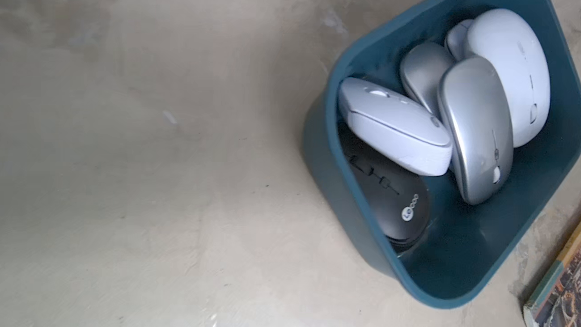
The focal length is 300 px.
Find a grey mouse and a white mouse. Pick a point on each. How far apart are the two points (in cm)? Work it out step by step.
Grey mouse: pixel (471, 95), depth ≈ 21.8 cm
White mouse: pixel (391, 121), depth ≈ 18.9 cm
Gap across the image ≈ 6.9 cm
Depth gap = 21.8 − 18.9 = 2.9 cm
Straight-line distance = √(gap across the image² + depth gap²) = √(6.9² + 2.9²) = 7.5 cm
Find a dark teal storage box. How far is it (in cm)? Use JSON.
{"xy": [444, 271], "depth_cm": 21.7}
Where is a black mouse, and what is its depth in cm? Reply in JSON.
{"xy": [393, 187], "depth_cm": 20.6}
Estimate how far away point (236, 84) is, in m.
0.193
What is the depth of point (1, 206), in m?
0.142
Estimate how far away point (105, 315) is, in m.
0.158
